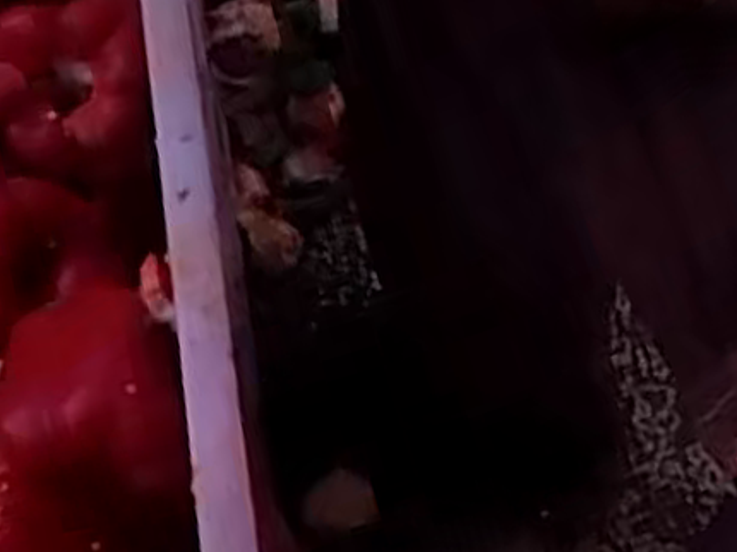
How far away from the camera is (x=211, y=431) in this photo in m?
0.386

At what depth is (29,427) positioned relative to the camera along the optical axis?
1.473ft

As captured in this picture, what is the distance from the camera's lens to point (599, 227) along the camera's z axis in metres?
0.486

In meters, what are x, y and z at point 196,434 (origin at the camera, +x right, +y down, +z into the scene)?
(-0.052, 0.048, 0.387)

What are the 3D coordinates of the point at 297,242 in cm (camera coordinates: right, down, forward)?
(-4.4, -2.1, 78.1)

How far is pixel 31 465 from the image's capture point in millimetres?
444

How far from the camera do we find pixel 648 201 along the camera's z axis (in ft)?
1.464

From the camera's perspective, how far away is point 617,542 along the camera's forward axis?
71.0 cm

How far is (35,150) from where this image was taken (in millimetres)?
567

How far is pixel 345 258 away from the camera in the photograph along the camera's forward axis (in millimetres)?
792

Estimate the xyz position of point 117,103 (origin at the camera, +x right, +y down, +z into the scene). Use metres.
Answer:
(-0.113, -0.077, 0.565)

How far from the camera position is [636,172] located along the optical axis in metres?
0.440
